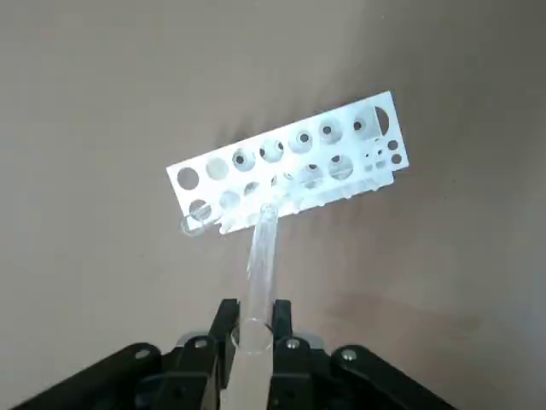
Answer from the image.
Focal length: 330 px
When the spot at pixel (284, 34) and the spot at pixel (1, 108) are compared by distance to the camera, the closer is the spot at pixel (284, 34).
The range from the camera to the spot at pixel (18, 44) is 411 mm.
A straight line from the spot at pixel (31, 365) to the spot at pixel (531, 207) would be 751 mm long.
